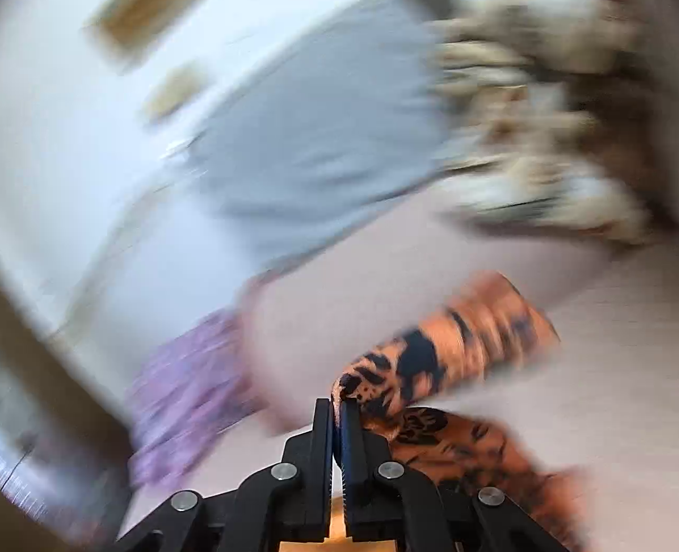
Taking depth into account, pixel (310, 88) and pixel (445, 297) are 40.4 cm apart.
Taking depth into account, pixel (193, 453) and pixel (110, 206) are 67.2 cm apart.
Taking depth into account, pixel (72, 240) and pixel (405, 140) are 97.6 cm apart.
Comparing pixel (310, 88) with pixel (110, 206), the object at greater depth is pixel (110, 206).
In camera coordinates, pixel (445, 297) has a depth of 40.7 cm.
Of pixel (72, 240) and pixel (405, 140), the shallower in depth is pixel (405, 140).
